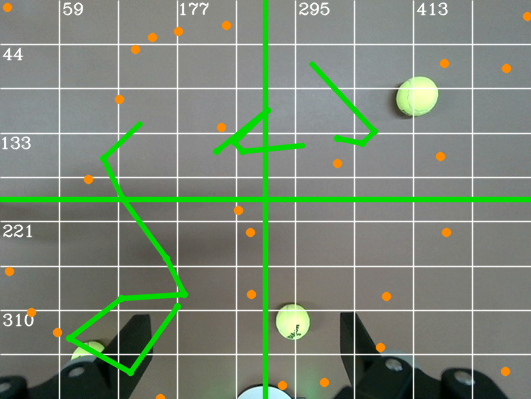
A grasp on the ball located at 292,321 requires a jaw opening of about 7.1 centimeters.
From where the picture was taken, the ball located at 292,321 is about 63.9 centimeters away.
